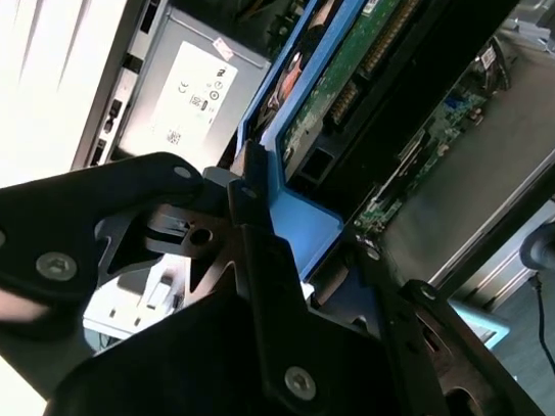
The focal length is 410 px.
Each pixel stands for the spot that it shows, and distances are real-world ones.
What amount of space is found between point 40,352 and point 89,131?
262 millimetres

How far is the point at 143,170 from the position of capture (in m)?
0.10

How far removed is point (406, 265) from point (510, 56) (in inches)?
9.78

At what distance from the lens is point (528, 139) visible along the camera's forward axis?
1.240 feet

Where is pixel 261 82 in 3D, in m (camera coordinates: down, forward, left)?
(-0.092, 0.296, 0.012)

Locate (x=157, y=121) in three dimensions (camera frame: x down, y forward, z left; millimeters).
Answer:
(-66, 305, 91)

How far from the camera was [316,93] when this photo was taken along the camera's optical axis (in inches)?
5.53

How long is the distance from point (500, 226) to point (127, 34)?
0.34m

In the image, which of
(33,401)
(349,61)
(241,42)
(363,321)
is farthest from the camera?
(241,42)

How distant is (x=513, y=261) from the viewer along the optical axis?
0.61 metres

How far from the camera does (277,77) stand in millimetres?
229

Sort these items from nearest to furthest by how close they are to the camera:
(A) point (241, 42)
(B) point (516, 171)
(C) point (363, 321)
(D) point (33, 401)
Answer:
1. (D) point (33, 401)
2. (C) point (363, 321)
3. (A) point (241, 42)
4. (B) point (516, 171)

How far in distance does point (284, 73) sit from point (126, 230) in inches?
5.91

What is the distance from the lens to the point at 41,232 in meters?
0.07

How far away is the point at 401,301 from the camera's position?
101 mm

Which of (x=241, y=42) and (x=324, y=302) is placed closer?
(x=324, y=302)

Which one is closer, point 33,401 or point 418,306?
point 33,401

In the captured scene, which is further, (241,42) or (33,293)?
(241,42)

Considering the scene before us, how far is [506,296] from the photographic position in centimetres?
64.3

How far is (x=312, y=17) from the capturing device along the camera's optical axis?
21.5 cm

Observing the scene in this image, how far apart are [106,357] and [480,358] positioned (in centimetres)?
8.8

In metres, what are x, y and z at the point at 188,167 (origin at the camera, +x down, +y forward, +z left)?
(-0.011, 0.110, 0.024)

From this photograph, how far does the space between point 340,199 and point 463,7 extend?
60 mm
